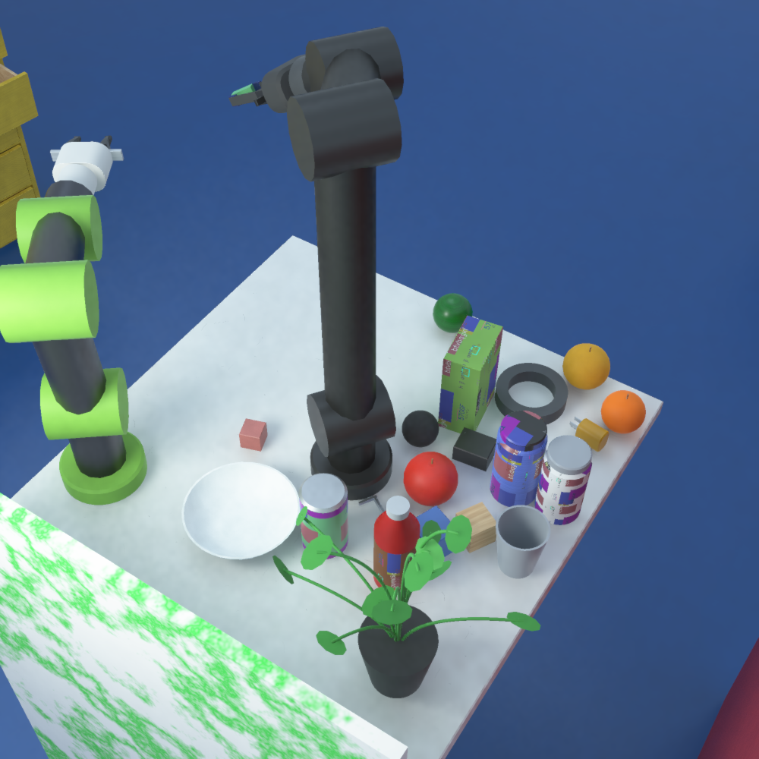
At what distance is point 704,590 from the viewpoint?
2371mm

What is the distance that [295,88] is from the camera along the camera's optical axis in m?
1.483

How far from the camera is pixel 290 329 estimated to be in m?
1.849

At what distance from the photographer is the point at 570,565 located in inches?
94.84

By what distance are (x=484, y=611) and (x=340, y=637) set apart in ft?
0.957

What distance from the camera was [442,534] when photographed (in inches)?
59.67

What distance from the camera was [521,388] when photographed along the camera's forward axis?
1.766 metres

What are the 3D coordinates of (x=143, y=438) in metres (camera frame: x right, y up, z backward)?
(-0.364, -0.091, -1.688)

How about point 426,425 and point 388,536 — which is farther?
point 426,425

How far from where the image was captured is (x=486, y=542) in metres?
1.560

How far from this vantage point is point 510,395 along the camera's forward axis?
5.655ft

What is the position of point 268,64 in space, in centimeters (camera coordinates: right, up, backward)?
(-37.7, 106.6, -371.5)

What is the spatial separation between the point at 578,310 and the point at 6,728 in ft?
5.674

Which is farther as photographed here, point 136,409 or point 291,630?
point 136,409

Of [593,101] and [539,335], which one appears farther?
[593,101]

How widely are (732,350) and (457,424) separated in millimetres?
1417

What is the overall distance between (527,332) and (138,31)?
191.1 centimetres
